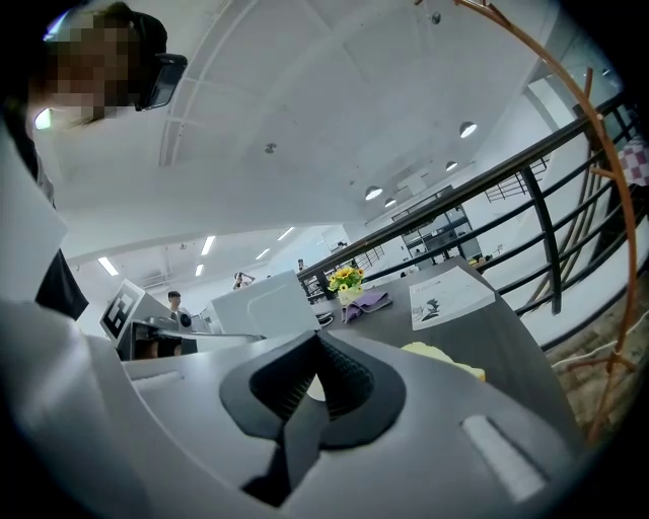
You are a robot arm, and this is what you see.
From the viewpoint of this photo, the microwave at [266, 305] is 0.41 metres away.
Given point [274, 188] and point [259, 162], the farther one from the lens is point [274, 188].
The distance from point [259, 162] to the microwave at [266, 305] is 3.23 metres.
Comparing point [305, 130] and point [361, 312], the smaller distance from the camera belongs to point [361, 312].
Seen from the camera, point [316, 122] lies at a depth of 2.28 metres.
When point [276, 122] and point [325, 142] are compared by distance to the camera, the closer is point [276, 122].
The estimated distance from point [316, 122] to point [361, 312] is 3.20 metres.
